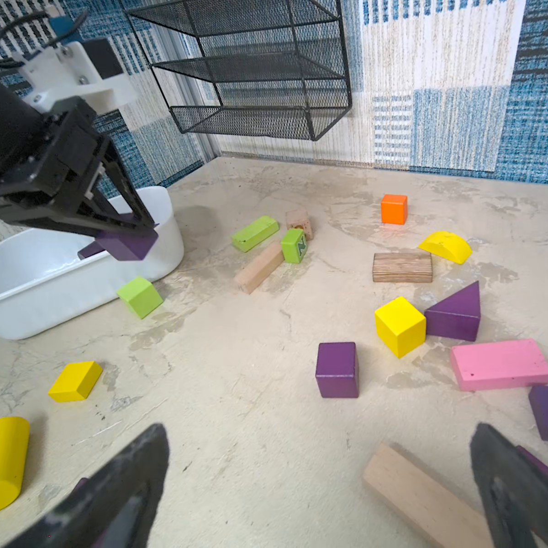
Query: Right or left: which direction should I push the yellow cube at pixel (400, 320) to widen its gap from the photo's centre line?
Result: right
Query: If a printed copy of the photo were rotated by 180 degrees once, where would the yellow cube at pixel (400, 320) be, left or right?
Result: left
